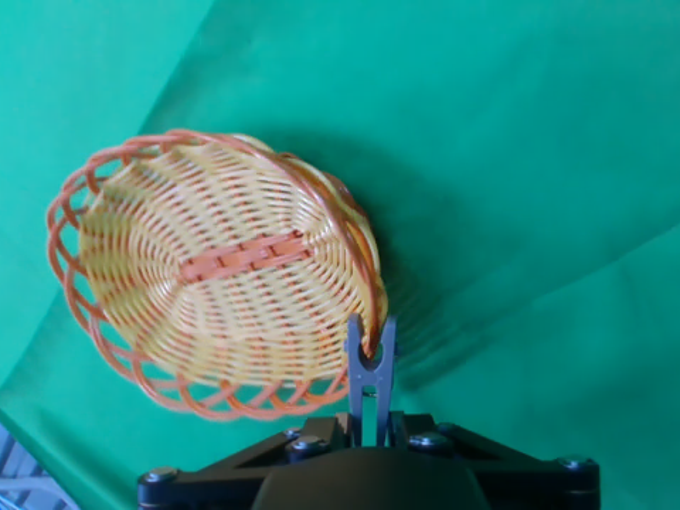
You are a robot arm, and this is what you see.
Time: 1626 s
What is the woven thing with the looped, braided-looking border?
A wicker basket
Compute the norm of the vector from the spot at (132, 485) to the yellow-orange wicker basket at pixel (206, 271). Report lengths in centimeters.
Roughly 31.7 centimetres.
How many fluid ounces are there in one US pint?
There are 16 US fluid ounces in one US pint.
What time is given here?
1626 s
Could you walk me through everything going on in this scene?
A shallow oval woven basket with a looped rim sits tilted on a green cloth with visible creases. A dark robotic gripper reaches in from the bottom edge, with its two grey fingers at the basket's rim. A bit of something pale and bluish-grey shows in the lower left corner.
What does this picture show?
It shows a robotic gripper at the edge of a woven basket on a green cloth.
